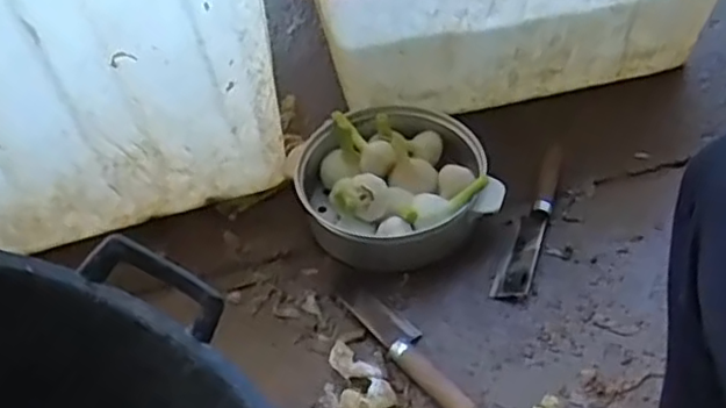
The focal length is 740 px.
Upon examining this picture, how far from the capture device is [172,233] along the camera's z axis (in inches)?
37.19

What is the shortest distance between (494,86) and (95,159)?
1.658 ft

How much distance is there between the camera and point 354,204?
865 millimetres

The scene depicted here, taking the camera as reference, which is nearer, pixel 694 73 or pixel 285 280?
pixel 285 280

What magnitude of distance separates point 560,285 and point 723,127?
14.47 inches

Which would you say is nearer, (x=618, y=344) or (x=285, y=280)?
(x=618, y=344)

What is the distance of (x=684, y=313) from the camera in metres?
0.462

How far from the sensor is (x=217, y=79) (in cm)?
81.7

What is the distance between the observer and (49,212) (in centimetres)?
88.4

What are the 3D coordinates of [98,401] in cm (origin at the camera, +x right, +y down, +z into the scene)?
(-25.3, 19.0, 73.1)

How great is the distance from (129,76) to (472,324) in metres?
0.455

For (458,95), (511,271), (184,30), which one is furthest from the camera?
(458,95)

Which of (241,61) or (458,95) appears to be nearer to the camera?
(241,61)

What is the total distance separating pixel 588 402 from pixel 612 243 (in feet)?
0.709

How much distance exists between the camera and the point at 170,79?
799 millimetres

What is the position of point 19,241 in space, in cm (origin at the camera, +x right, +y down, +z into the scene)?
(-40.1, 4.4, 90.3)

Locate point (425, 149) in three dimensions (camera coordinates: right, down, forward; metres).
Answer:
(0.082, -0.071, 0.954)

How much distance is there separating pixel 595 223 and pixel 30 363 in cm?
64.1

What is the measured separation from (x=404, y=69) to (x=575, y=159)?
251mm

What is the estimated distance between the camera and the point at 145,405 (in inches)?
28.63

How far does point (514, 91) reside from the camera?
100.5 centimetres

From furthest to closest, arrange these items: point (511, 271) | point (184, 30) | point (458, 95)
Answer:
point (458, 95), point (511, 271), point (184, 30)

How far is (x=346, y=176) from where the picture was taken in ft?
3.075
